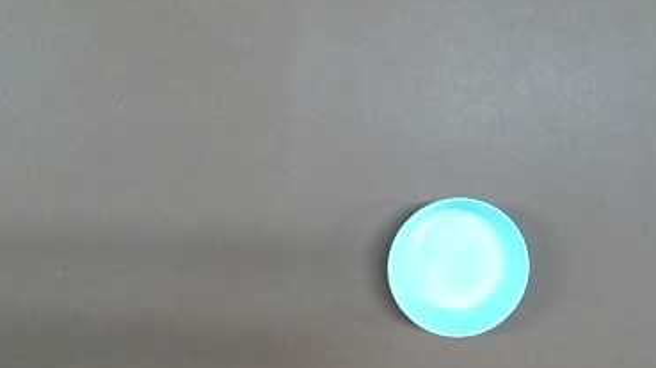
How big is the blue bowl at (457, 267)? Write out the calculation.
True size ≈ 12.3 cm
Opposite edges: (388, 267), (528, 267)
Size in pixels = 528 - 388 = 140 px
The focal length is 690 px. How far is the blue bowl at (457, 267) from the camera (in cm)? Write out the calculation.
Depth = focal length · true size / size in pixels = 690 · 12.3 / 140 = 60.6 cm
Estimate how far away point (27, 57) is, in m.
0.62
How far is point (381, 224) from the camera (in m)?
0.64
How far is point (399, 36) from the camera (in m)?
0.61
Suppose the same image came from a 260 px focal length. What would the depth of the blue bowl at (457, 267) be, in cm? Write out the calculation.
Depth = focal length · true size / size in pixels = 260 · 12.3 / 140 = 22.8 cm
